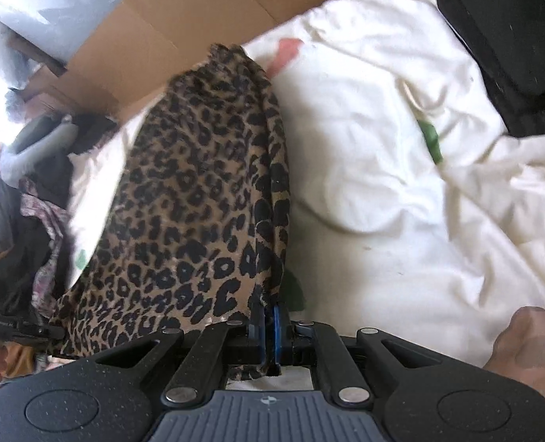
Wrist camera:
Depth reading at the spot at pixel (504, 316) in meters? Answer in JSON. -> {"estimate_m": 0.120}
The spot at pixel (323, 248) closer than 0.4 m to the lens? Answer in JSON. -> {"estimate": true}
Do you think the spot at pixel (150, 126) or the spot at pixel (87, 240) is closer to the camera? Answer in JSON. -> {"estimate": "spot at pixel (150, 126)"}
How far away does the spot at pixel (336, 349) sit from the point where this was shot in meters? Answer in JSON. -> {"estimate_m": 0.075}
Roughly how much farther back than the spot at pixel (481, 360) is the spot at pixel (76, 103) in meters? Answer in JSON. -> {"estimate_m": 0.540}
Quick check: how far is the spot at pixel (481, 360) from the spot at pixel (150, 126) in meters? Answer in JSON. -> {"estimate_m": 0.435}
